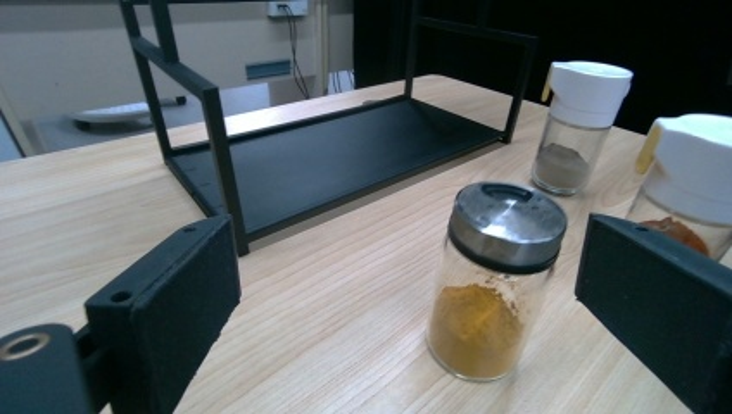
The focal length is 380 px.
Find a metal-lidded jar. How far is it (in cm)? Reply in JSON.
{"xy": [496, 280], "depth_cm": 19.9}
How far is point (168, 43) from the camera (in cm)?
29.7
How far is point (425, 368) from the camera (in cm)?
24.7
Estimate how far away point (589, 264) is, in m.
0.094
